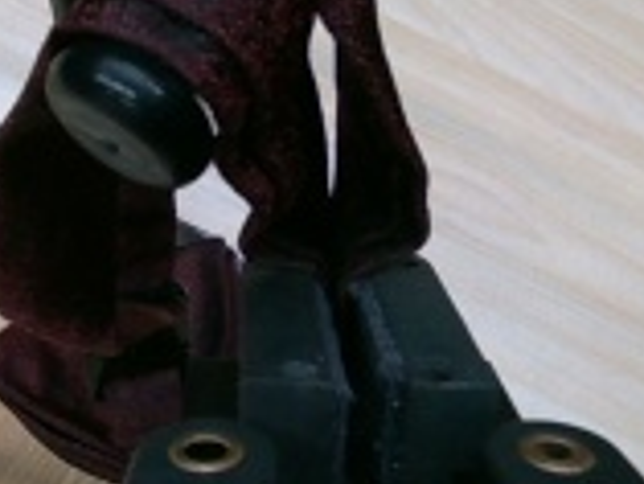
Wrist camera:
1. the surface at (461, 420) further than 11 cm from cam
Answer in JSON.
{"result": false}
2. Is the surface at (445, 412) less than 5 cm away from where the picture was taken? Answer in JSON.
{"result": false}
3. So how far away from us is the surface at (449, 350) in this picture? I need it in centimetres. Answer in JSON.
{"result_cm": 8.5}
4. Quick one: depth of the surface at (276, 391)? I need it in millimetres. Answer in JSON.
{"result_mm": 79}
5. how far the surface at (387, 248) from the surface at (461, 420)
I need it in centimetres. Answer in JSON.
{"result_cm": 3.4}
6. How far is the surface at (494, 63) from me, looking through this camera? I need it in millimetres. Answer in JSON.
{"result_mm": 318}
